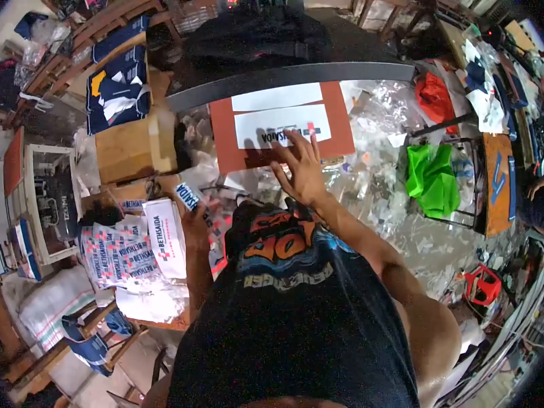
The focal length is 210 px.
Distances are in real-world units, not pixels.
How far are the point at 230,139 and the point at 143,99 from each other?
21.82 inches

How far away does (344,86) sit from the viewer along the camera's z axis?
4.527ft

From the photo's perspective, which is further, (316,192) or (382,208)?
(382,208)

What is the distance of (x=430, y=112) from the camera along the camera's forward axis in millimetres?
1043

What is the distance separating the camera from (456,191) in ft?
4.068

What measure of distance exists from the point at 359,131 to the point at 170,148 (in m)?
1.273

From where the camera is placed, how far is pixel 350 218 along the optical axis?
1.415ft

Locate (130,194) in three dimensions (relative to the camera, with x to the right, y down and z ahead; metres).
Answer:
(-0.541, -0.035, 0.667)

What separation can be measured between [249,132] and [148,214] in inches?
17.60

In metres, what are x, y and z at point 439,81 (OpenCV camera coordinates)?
(1.209, -0.851, 0.919)

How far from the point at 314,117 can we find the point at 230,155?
0.258 metres

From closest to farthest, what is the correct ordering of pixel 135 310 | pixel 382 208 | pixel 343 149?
pixel 343 149, pixel 135 310, pixel 382 208

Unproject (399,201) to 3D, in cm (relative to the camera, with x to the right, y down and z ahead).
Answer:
(97.1, -1.5, 138.1)

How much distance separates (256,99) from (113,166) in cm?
80.0

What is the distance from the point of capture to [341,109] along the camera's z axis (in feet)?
1.745

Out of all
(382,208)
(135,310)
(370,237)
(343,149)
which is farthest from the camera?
(382,208)

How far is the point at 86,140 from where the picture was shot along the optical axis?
1.332 meters

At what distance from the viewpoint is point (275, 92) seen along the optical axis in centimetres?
52.8

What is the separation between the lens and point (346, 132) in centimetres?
54.7

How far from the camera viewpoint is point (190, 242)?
17.57 inches

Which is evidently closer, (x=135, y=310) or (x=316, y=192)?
(x=316, y=192)

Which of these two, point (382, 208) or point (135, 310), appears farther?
point (382, 208)

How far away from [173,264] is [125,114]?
70.0 centimetres
